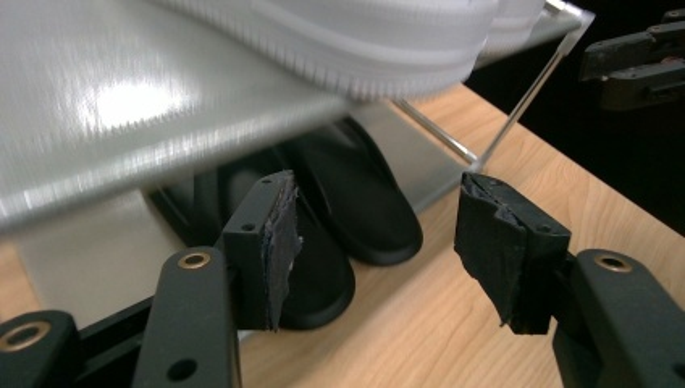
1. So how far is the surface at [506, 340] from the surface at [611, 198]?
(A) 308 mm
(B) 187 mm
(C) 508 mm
(A)
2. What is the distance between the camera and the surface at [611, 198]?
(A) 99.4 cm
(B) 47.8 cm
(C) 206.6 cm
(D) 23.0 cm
(B)
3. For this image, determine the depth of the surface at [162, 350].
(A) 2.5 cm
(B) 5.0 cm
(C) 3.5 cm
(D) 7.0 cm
(B)
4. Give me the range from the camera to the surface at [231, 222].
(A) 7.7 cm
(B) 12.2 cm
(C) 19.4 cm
(A)
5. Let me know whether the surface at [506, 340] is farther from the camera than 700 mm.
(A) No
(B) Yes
(A)
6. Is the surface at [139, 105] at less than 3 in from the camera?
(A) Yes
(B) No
(B)
